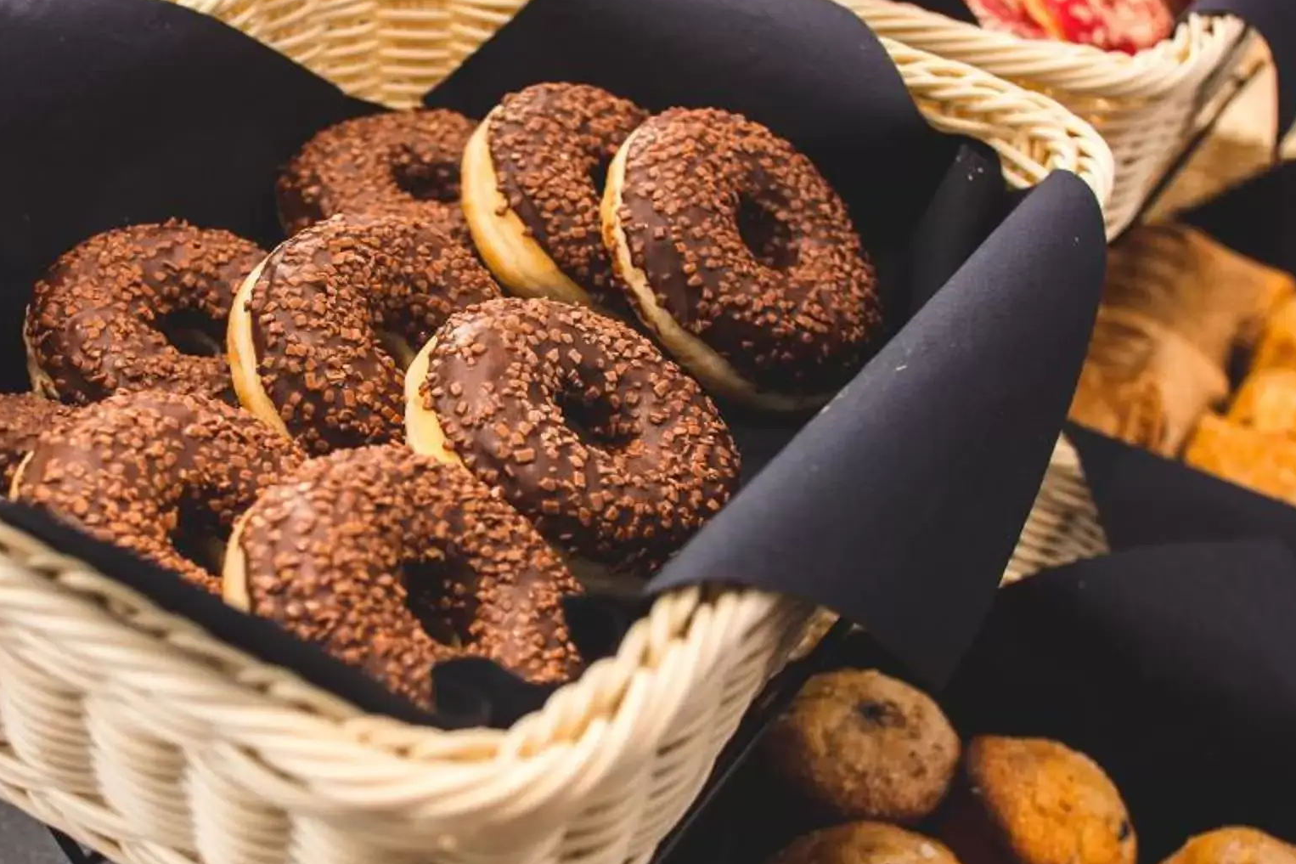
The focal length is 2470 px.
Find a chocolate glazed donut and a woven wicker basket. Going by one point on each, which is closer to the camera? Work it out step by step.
Chocolate glazed donut: at (403, 570), depth ≈ 60.4 cm
Woven wicker basket: at (133, 667), depth ≈ 52.7 cm
Depths: 52.7 < 60.4
Answer: woven wicker basket
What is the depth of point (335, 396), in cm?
67.1
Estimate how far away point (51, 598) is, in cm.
53.4
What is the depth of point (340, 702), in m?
0.528
